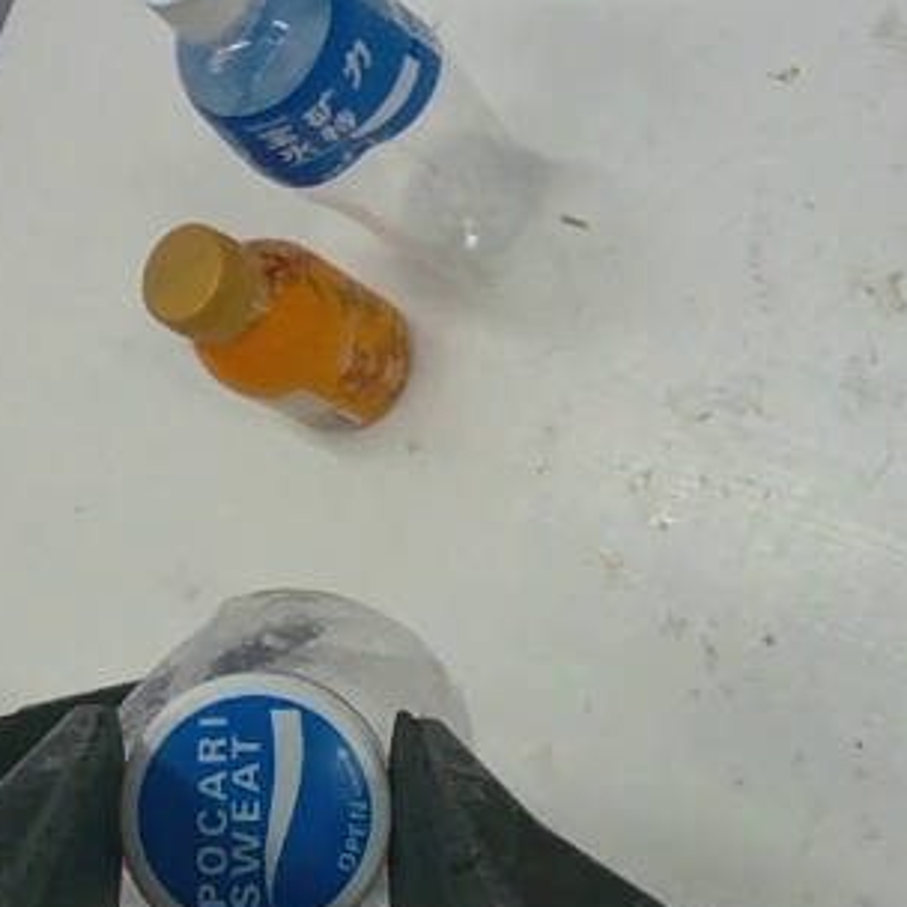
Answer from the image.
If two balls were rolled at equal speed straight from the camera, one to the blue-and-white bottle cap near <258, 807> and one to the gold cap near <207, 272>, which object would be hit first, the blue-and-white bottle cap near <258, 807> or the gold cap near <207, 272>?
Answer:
the blue-and-white bottle cap
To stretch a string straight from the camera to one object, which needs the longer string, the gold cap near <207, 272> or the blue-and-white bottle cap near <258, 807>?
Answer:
the gold cap
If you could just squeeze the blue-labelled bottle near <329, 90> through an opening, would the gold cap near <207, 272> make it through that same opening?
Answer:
yes
